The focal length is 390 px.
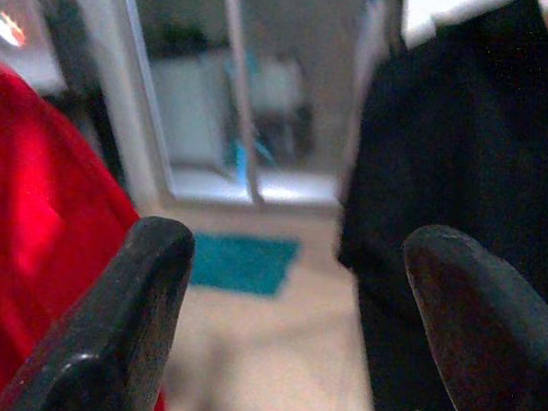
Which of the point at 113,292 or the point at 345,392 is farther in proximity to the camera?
the point at 345,392

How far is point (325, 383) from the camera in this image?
886 mm

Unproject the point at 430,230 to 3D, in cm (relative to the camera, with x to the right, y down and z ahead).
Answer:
(3.8, 0.6, 9.3)

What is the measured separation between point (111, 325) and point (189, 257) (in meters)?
0.039

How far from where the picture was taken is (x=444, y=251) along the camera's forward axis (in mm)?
85

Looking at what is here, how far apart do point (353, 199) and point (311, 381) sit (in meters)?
0.574

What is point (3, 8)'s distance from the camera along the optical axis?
3.028ft

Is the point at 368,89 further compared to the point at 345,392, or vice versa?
the point at 345,392

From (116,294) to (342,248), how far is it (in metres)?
0.481

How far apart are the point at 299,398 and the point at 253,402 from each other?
4.11 inches

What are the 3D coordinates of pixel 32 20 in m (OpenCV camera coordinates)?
(-0.600, -0.461, 0.959)

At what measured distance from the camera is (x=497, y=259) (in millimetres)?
78

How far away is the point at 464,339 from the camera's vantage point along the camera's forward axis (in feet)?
0.247

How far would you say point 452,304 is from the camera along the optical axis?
8.0 centimetres

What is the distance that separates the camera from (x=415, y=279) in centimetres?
9.6

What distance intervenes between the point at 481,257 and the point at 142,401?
71 mm

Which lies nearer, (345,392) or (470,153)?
(470,153)

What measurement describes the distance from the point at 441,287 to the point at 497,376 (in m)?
0.021

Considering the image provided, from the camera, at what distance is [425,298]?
0.092 metres

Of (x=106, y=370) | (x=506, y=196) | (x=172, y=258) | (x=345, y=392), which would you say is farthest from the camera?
(x=345, y=392)

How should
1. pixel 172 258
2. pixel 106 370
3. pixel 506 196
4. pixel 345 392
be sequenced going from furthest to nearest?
pixel 345 392, pixel 506 196, pixel 172 258, pixel 106 370

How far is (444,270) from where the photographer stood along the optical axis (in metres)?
0.083

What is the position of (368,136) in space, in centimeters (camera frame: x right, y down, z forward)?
(11.3, -8.3, 46.8)
